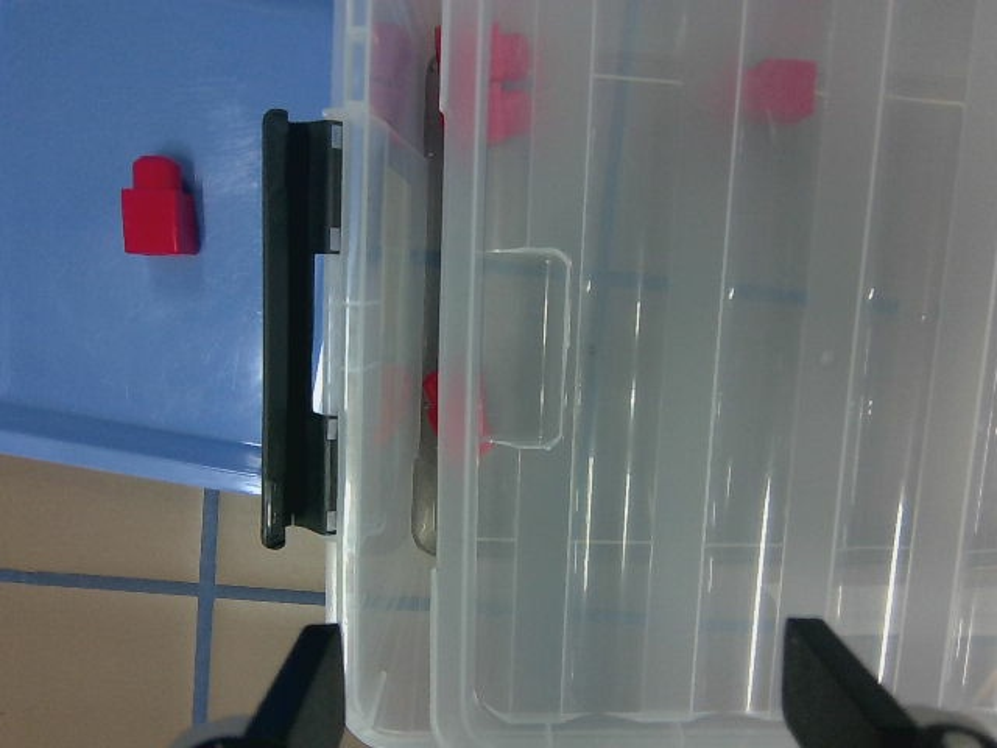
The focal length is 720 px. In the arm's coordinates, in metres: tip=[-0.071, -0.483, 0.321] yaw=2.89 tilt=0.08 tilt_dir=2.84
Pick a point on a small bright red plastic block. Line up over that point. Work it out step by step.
Small bright red plastic block: at (158, 209)
Where the gripper would land: (487, 408)
Offset right in the picture ≈ -0.188 m
Offset up in the picture ≈ 0.128 m
Picture right, in the arm's axes = (cos(yaw), sin(yaw)) = (cos(2.89), sin(2.89)) = (-0.969, 0.249)
Picture up, in the arm's axes = (-sin(yaw), cos(yaw)) = (-0.249, -0.969)
Move = offset right · picture right + offset up · picture up = -0.188 · (-0.969, 0.249) + 0.128 · (-0.249, -0.969) = (0.150, -0.171) m
Goal = tip + move = (-0.071, -0.483) + (0.150, -0.171) = (0.079, -0.654) m
Distance to move = √(0.150² + (-0.171)²) = 0.227 m
Lined up already (within 0.02 m)? 0.227 ≥ 0.02, so no
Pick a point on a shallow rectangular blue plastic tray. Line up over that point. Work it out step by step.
Shallow rectangular blue plastic tray: at (133, 370)
Where the gripper would land: (487, 408)
Offset right in the picture ≈ -0.223 m
Offset up in the picture ≈ 0.032 m
Picture right, in the arm's axes = (cos(yaw), sin(yaw)) = (cos(2.89), sin(2.89)) = (-0.969, 0.249)
Picture up, in the arm's axes = (-sin(yaw), cos(yaw)) = (-0.249, -0.969)
Move = offset right · picture right + offset up · picture up = -0.223 · (-0.969, 0.249) + 0.032 · (-0.249, -0.969) = (0.208, -0.087) m
Goal = tip + move = (-0.071, -0.483) + (0.208, -0.087) = (0.137, -0.570) m
Distance to move = √(0.208² + (-0.087)²) = 0.225 m
Lined up already (within 0.02 m)? 0.225 ≥ 0.02, so no
